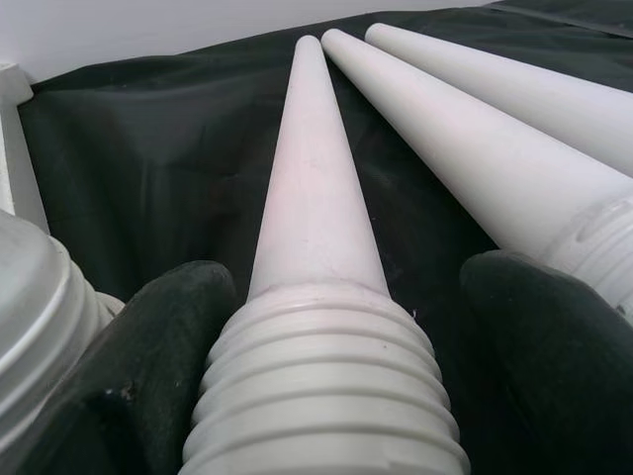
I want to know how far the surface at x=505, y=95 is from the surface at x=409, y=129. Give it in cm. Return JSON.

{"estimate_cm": 5.1}

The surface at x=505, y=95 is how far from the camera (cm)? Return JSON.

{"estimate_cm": 18.8}

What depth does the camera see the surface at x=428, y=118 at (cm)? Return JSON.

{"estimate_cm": 17.0}

